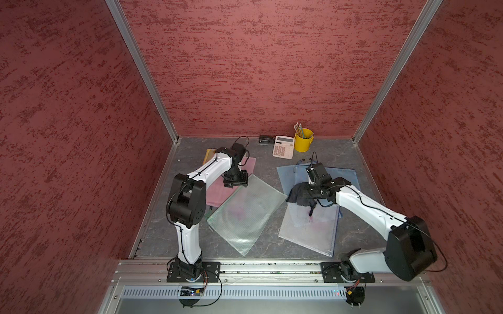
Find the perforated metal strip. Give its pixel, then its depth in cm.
(158, 292), 71.5 cm
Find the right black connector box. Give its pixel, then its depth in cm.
(357, 295), 72.5 cm
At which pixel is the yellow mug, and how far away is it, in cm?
(302, 144), 112.3 cm
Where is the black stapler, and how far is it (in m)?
(263, 140), 1.205 m
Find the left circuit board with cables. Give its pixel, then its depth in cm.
(184, 291), 73.5 cm
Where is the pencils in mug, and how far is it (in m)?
(298, 128), 1.056 m
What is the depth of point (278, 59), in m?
0.868
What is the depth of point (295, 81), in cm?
95.7
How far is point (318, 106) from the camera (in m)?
1.073
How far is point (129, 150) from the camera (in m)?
0.825
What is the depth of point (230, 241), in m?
0.829
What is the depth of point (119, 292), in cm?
71.9
